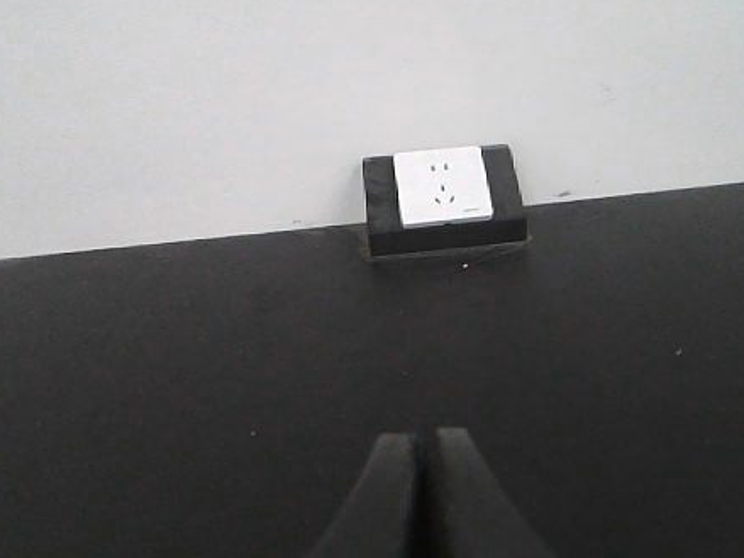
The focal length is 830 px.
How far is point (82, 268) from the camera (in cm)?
79.6
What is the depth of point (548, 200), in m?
0.856
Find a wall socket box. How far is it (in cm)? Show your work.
Location: (434, 200)
Endpoints: (366, 208), (519, 190)
Size in pixels = √((519 − 366)² + (208 − 190)²) = 154 px
Real size ≈ 14.4 cm
Distance = focal length × real size / size in pixels = 830 × 14.4 / 154 = 77.6 cm
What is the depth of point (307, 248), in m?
0.799
